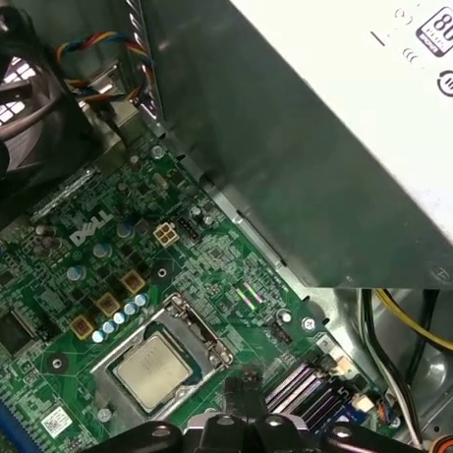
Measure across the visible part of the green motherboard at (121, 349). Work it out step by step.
Physical size ~ 16.0 cm
Edges: (28, 435), (244, 236)
Size in the image = sqrt((244 - 28)**2 + (435 - 236)**2) = 294 px
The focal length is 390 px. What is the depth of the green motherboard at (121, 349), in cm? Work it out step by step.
Distance from the camera = focal length * physical size / size in the image = 390 * 16.0 / 294 = 21.2 cm
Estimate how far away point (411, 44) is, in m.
0.090
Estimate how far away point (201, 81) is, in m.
0.140
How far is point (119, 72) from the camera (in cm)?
19.4
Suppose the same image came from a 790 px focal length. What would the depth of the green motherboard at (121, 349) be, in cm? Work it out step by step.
Distance from the camera = focal length * physical size / size in the image = 790 * 16.0 / 294 = 43.0 cm
